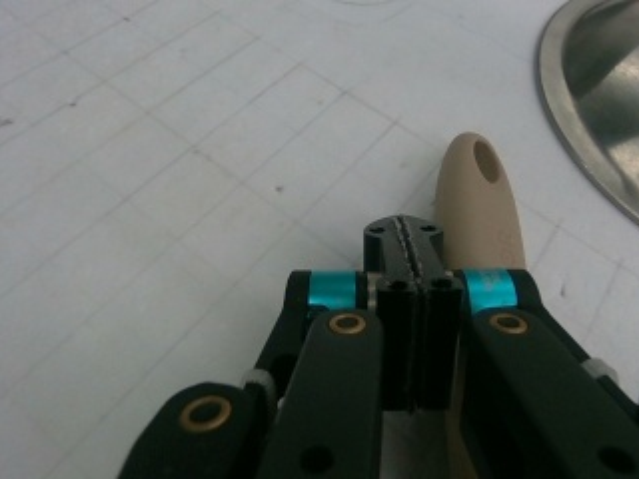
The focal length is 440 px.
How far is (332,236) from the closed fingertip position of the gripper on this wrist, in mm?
17

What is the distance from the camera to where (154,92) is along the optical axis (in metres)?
0.14

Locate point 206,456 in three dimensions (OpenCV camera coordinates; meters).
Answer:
(-0.012, 0.023, 0.047)

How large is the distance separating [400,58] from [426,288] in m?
0.11

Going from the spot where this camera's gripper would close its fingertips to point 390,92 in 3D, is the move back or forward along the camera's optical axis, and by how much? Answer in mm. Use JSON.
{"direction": "forward", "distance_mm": 32}

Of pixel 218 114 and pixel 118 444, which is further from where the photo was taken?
pixel 218 114

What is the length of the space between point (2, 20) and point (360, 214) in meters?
0.14

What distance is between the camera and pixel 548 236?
0.390 feet

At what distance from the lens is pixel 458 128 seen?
13.7 cm

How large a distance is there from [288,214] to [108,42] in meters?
0.09

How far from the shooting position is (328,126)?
0.442ft

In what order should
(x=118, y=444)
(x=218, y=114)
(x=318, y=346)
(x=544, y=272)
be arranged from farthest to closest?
(x=218, y=114) > (x=544, y=272) > (x=118, y=444) > (x=318, y=346)

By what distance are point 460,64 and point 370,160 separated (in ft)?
0.18

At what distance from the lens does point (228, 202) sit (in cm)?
12.1

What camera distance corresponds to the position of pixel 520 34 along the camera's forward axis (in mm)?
161

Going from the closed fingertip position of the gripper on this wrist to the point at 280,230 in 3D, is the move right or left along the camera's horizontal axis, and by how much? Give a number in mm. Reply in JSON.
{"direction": "left", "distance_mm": 28}

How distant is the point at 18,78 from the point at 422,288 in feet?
0.46

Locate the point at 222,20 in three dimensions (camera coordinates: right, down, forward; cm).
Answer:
(-3.4, -7.8, 15.6)

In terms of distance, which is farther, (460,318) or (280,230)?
(280,230)

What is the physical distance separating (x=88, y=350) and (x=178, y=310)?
0.02 metres

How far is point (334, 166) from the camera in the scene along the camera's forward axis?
0.13m

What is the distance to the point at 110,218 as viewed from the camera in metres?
0.12

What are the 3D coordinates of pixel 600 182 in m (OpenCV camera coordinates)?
(0.087, -0.018, 0.127)

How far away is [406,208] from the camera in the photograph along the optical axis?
0.399 ft

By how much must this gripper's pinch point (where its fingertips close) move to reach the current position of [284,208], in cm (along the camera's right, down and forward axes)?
(-2.7, -1.5, 0.9)

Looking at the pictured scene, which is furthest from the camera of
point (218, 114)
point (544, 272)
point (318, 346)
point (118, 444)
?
point (218, 114)

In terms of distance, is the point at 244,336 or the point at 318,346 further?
the point at 244,336
